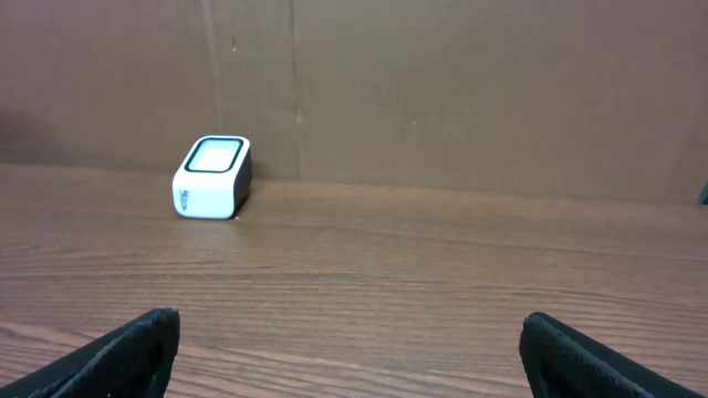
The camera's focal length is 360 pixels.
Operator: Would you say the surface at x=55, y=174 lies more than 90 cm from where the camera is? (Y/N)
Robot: N.
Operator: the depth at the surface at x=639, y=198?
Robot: Approximately 58.0 cm.
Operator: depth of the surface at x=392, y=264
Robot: Approximately 42.2 cm.
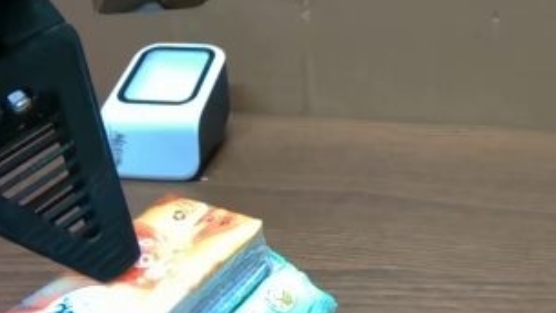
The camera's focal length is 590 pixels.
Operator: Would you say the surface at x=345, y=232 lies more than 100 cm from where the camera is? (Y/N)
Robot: N.
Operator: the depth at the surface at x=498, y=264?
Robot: Approximately 39.3 cm.
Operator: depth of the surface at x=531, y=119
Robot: Approximately 57.7 cm.
